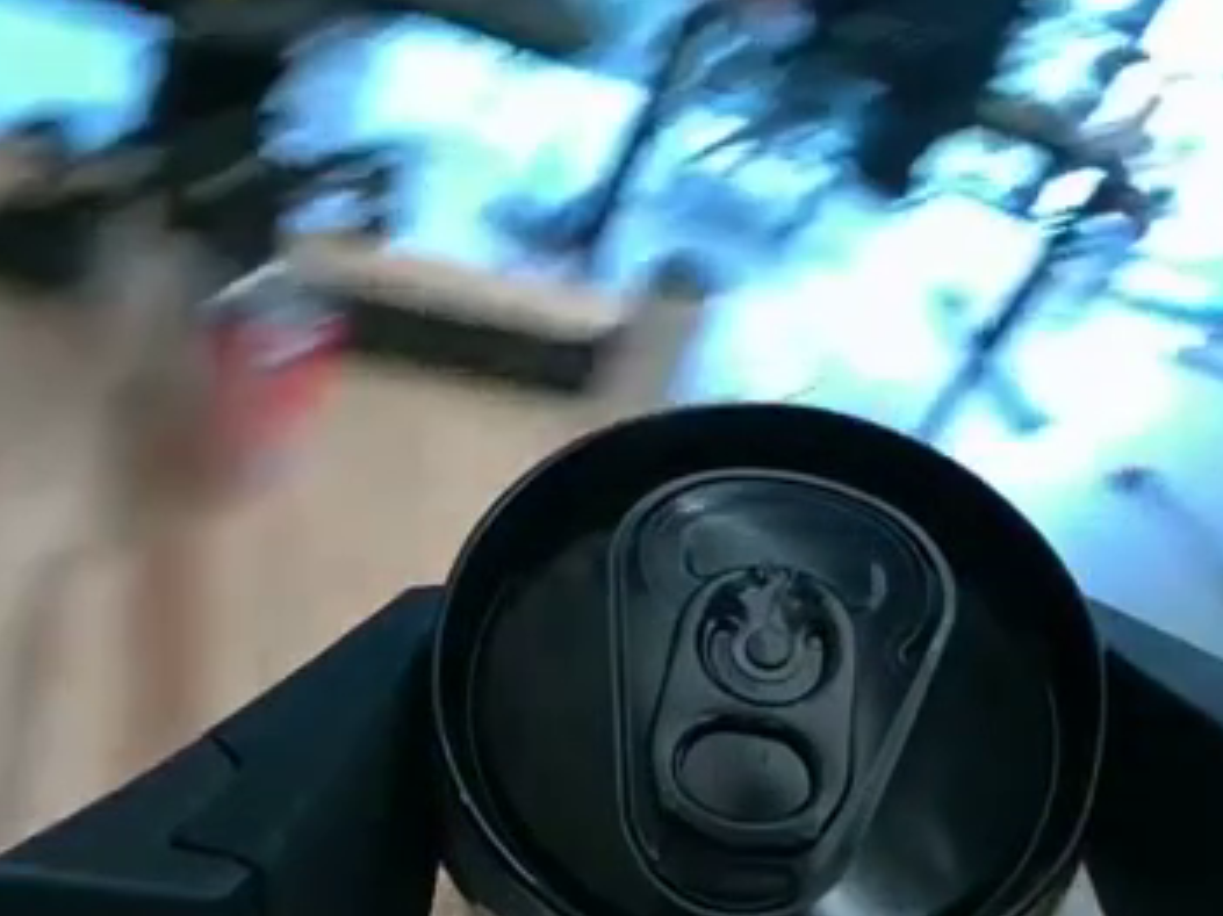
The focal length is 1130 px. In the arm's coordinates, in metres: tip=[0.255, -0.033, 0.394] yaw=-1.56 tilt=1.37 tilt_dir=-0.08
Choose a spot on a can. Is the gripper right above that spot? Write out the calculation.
Can: pixel (768, 663)
Going straight down, the gripper lands at: (779, 633)
Error right in the image ≈ -0.007 m
Error up in the image ≈ -0.016 m
Image right, in the arm's axes = (cos(yaw), sin(yaw)) = (cos(-1.56), sin(-1.56)) = (0.011, -1.000)
Image up, in the arm's axes = (-sin(yaw), cos(yaw)) = (1.000, 0.011)
Move = error right × image right + error up × image up = -0.007 × (0.011, -1.000) + (-0.016) × (1.000, 0.011) = (-0.016, 0.007) m
New position = tip + move = (0.255, -0.033) + (-0.016, 0.007) = (0.239, -0.026) m
Distance to move = √((-0.016)² + 0.007²) = 0.017 m
Lined up (within 0.02 m)? 0.017 < 0.02, so yes
